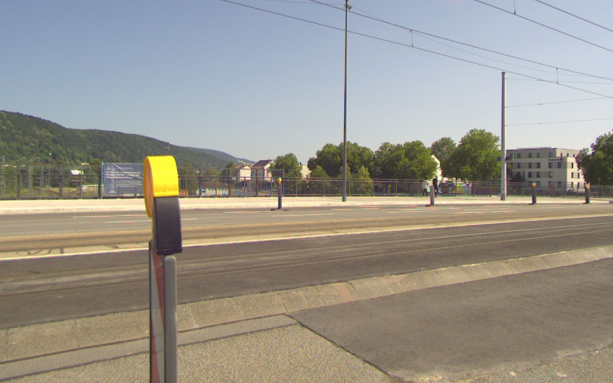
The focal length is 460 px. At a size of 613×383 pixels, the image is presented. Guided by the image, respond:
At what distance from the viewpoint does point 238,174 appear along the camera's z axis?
29.7 m

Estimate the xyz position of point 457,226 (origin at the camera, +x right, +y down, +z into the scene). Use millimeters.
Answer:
(3533, 785, 11250)

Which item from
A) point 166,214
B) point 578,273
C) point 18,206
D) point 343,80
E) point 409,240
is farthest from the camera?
point 343,80

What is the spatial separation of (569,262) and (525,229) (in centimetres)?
325

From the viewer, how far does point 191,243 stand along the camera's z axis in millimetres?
7773

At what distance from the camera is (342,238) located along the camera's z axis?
8743mm

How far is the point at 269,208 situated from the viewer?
2031 centimetres

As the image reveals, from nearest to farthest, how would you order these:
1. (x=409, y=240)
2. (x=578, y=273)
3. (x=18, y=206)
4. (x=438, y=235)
(x=578, y=273) → (x=409, y=240) → (x=438, y=235) → (x=18, y=206)

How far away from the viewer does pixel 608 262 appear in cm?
798

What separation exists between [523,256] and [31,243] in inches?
322

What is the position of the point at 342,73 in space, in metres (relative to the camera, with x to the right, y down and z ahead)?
(2.23, -7.09, 28.75)

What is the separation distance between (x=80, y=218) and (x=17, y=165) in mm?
11616

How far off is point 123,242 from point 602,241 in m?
8.85

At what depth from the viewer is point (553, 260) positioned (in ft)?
25.9

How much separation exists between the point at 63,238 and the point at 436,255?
651cm

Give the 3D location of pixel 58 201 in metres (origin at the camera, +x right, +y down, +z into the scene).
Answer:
(-11.54, 0.46, 20.69)

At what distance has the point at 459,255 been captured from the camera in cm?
740

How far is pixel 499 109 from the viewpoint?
37414 millimetres

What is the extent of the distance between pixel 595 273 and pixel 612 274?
24cm

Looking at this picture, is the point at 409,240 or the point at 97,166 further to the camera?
the point at 97,166

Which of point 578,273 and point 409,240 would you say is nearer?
point 578,273

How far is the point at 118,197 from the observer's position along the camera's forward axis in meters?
23.8
